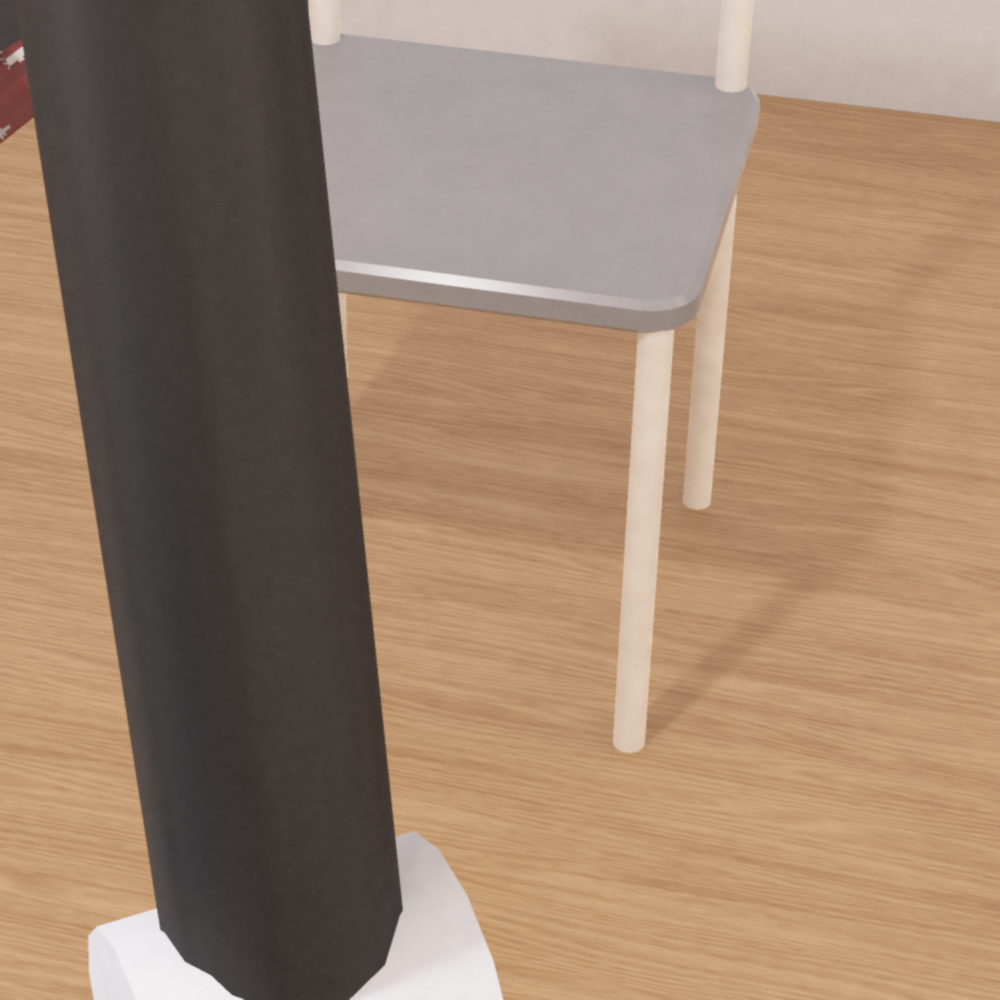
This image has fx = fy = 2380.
Compute the depth of the spot at pixel (780, 74) in camera coordinates. Tell me briefly. Answer: Roughly 3.16 metres.
I'd like the distance from the camera to the spot at pixel (481, 720). Tell me briefly. Answer: Looks like 2.13 metres.
Can you tell how far the spot at pixel (257, 794) is from the camera? Tell me briefly. Answer: Roughly 0.67 metres from the viewpoint.
What is the depth value of the spot at pixel (758, 930)? Tell me briefly. Answer: Looks like 1.92 metres.
Find the distance between the spot at pixel (436, 493) and the spot at pixel (268, 706). Tell me briefly. Answer: Approximately 1.75 metres.
Please compute the straight-line distance between the spot at pixel (257, 794) and the spot at pixel (18, 439). Tell me briefly. Answer: About 1.86 metres, straight-line.
Find the distance between the spot at pixel (18, 439) and the camera. Tell me briefly. Answer: Looks like 2.48 metres.
